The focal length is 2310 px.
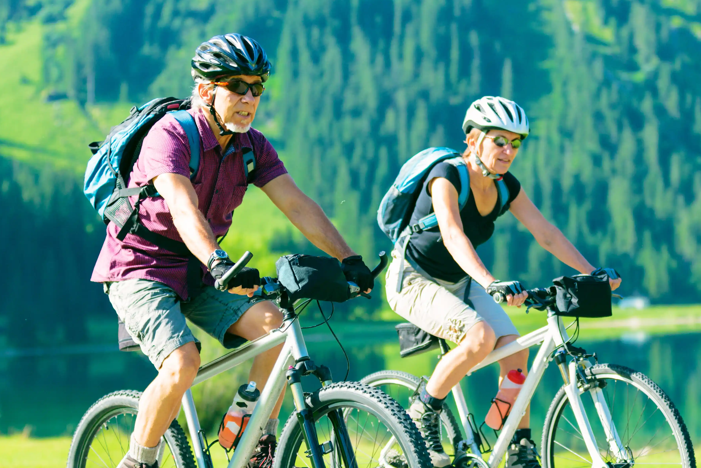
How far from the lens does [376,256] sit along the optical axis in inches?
448

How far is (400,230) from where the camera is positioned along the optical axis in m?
12.4

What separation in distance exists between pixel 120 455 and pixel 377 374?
1818 millimetres

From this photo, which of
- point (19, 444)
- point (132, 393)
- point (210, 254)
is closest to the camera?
point (210, 254)

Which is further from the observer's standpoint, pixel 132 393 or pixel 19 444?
pixel 19 444

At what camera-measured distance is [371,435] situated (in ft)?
31.3

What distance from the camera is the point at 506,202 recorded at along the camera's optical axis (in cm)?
1208

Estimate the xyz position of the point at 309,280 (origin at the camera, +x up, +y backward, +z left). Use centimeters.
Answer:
(-18, -910, 16)

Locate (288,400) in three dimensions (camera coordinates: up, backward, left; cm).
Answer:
(-71, -992, 27)

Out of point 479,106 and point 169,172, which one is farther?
point 479,106

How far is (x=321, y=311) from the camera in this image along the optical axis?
1003 centimetres

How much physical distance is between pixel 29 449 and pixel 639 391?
49563mm

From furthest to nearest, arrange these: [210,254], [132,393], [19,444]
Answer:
[19,444], [132,393], [210,254]

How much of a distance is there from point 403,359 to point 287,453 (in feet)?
13.8

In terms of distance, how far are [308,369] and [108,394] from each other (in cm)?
207

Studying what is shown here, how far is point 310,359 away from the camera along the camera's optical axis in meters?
9.43

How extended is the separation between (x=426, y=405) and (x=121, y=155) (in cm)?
244

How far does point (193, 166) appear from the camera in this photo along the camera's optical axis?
981cm

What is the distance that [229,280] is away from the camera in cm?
876

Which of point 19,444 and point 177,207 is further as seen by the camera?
point 19,444

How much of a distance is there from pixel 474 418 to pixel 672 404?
189 centimetres

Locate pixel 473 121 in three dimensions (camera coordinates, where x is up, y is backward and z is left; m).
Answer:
(0.56, -11.60, -0.62)

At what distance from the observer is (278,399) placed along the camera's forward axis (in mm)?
9811
